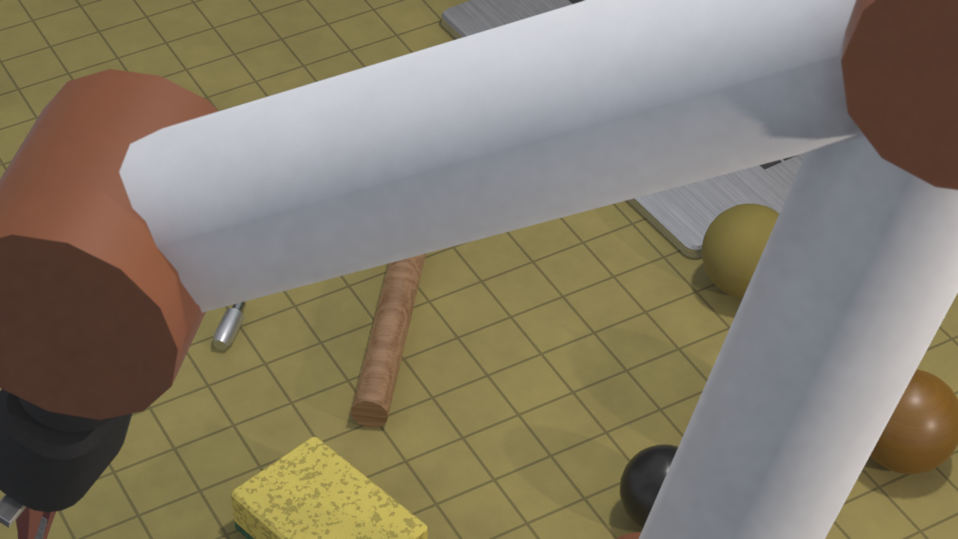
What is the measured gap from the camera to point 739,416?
881mm

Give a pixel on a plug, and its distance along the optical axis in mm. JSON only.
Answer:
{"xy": [229, 326], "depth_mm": 1392}

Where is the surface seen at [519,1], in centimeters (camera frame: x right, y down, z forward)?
(3.4, -22.2, 167.9)

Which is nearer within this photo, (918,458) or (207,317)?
(918,458)

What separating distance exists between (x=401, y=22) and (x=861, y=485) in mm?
599

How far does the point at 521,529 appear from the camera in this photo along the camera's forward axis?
1273mm

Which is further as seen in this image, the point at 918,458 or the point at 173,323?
the point at 918,458

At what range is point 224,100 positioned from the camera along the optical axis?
1.603 meters

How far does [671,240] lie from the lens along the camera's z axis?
1.469 meters

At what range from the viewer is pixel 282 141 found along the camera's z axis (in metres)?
0.808

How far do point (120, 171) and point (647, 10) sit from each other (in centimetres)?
23.1

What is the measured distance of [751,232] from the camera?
1.384 meters

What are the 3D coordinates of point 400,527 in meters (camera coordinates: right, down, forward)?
(-0.048, 0.156, 1.230)

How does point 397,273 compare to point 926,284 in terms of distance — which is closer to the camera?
point 926,284

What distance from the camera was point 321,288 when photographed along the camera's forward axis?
4.724 feet

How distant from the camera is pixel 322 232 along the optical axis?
2.653ft

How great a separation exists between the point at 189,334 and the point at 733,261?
61.2 centimetres

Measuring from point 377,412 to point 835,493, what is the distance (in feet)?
1.576
